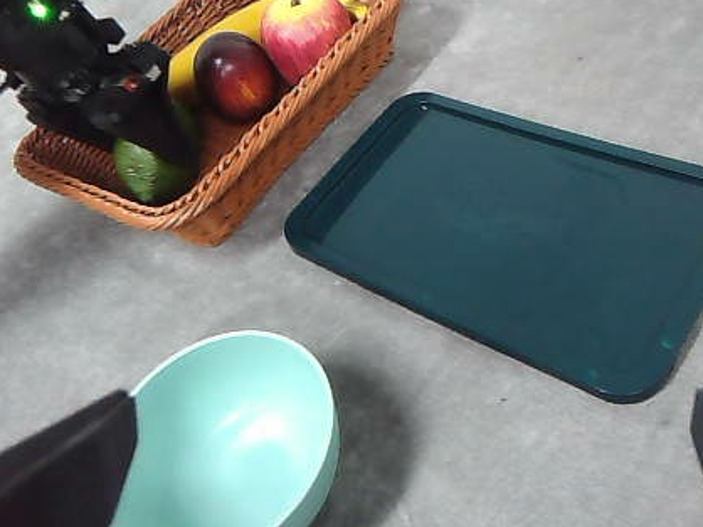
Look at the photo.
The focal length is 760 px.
left/right distance from the fingertips to the bowl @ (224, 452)
Answer in a sentence. Measured left/right from the fingertips, the bowl sits 102mm left.
what's the forward distance to the bowl from the fingertips along the gripper's axis
Answer in a sentence. The remaining forward travel before the fingers are even with the bowl is 235mm.
